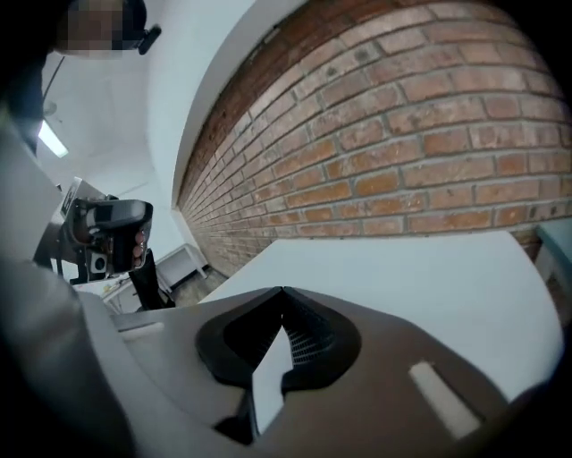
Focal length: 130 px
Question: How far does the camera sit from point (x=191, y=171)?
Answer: 0.979 meters, roughly.

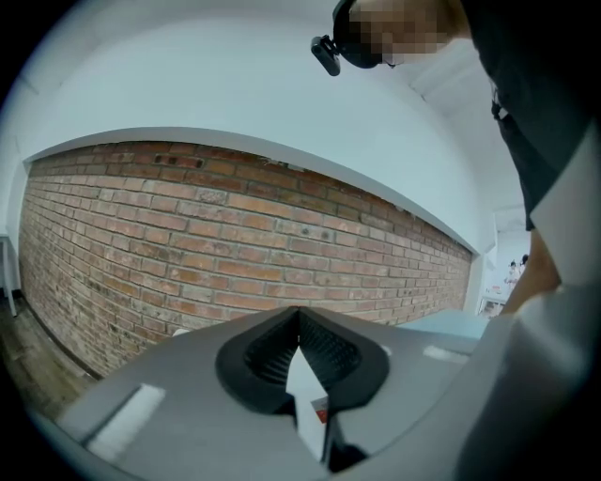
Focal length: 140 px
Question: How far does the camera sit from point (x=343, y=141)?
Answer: 0.427 meters, roughly.

